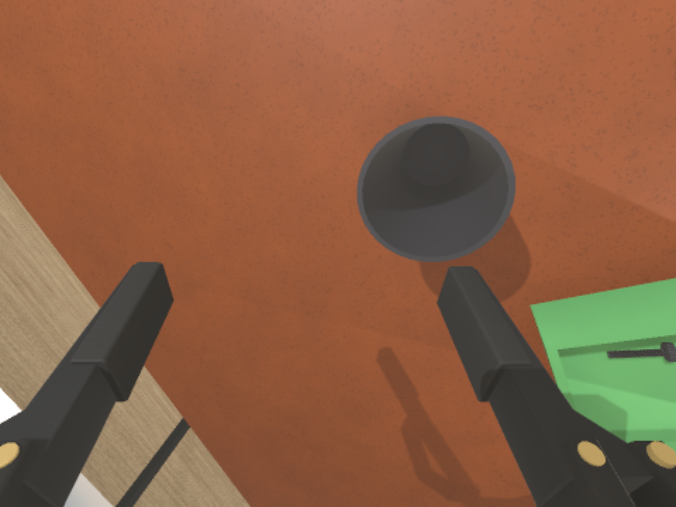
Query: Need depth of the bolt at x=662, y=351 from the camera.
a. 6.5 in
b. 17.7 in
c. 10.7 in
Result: c. 10.7 in
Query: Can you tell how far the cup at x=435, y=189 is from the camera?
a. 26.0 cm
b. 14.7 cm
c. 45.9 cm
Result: a. 26.0 cm
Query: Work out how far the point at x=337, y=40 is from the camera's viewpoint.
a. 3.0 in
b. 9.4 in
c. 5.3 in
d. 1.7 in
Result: b. 9.4 in
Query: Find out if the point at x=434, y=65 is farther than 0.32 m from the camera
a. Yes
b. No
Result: b. No
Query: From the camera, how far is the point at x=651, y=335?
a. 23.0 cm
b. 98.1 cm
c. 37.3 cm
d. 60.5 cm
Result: a. 23.0 cm
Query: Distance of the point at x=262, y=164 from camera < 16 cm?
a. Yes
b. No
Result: b. No
